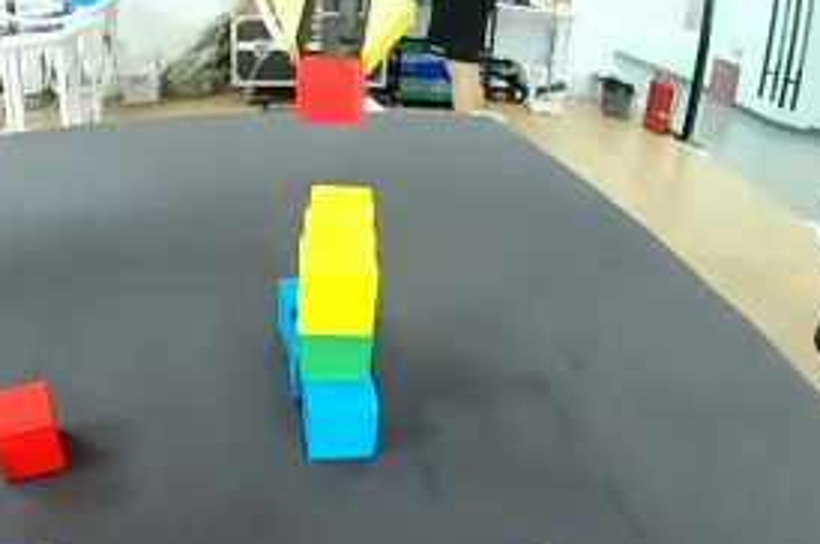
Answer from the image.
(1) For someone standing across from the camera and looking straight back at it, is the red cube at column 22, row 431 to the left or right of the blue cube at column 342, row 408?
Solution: Right.
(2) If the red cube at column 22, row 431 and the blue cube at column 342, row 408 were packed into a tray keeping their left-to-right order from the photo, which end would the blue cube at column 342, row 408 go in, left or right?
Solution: Right.
